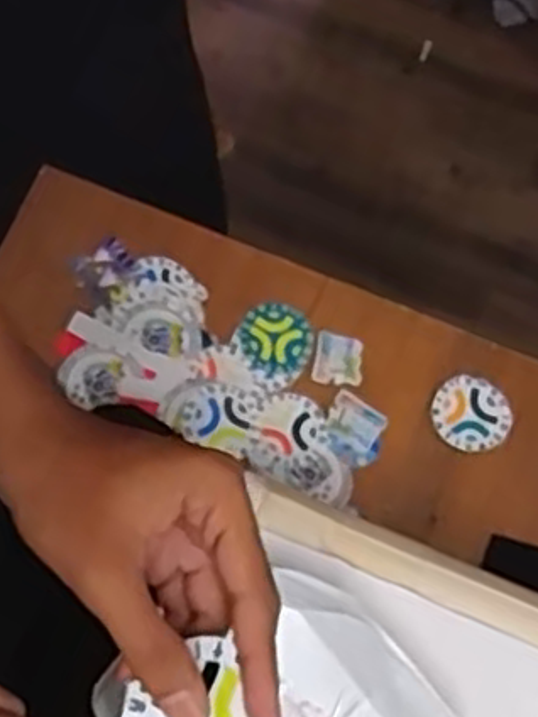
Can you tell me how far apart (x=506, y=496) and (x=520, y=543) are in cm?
3.4

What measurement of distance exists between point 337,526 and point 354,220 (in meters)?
1.172

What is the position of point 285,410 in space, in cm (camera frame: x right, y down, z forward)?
(1.0, 3.7, 75.2)

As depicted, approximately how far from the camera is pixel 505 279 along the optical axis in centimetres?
170.5

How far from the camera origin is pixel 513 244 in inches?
68.45

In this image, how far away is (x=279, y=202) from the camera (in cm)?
172.9

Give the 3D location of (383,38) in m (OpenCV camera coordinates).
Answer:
(0.202, -0.578, 1.779)

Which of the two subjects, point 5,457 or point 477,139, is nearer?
point 5,457

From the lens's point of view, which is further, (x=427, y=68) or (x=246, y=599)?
(x=427, y=68)

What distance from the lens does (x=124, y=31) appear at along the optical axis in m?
1.713

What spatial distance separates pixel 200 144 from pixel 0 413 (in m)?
1.442

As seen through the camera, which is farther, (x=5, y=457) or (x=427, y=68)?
(x=427, y=68)

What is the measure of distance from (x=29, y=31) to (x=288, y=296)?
1.151 metres

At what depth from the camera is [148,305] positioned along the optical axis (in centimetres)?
76.2

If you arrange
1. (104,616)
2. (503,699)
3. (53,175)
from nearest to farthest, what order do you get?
(104,616) < (503,699) < (53,175)

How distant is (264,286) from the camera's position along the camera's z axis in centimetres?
77.8

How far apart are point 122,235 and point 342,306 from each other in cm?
18.0

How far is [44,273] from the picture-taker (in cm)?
74.6

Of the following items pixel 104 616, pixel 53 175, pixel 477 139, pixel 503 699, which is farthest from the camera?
pixel 477 139

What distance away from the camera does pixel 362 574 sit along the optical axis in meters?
0.570

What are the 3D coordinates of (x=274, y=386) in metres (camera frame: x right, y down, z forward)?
(0.003, 0.019, 0.759)

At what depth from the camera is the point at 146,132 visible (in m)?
1.770

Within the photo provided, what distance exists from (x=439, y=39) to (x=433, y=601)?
141.9cm
